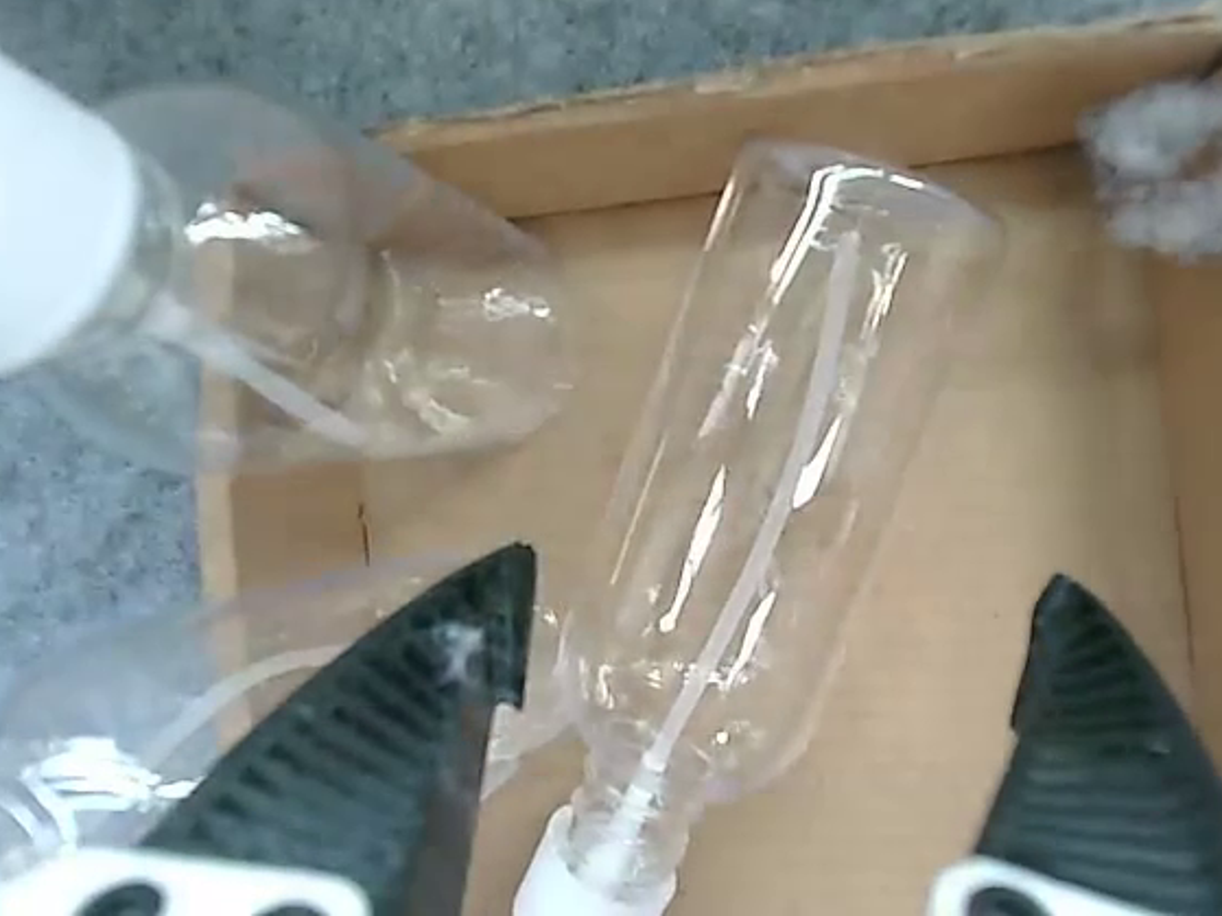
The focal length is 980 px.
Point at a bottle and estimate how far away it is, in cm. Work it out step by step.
Location: (739, 458)
Edges: (610, 505), (856, 597)
Size in the image = √((856 − 610)² + (597 − 505)²) = 263 px
Physical size ≈ 4.5 cm
Distance = focal length × physical size / size in the image = 980 × 4.5 / 263 = 16.8 cm
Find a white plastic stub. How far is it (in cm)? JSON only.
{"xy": [20, 261], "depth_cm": 6.6}
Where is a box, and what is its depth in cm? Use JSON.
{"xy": [1109, 444], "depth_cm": 15.9}
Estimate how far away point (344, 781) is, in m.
0.087
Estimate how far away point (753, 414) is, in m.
0.169
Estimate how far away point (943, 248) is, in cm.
15.9
